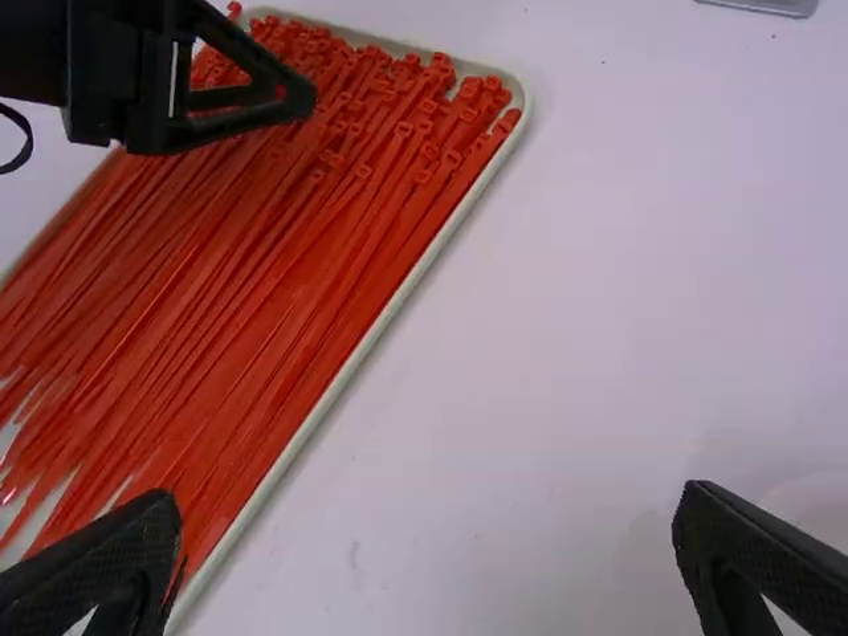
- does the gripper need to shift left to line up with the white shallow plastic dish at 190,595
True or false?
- true
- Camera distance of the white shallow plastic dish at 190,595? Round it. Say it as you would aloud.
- twenty-three centimetres
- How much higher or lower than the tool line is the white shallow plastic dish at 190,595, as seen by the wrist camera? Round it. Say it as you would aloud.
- fourteen centimetres down
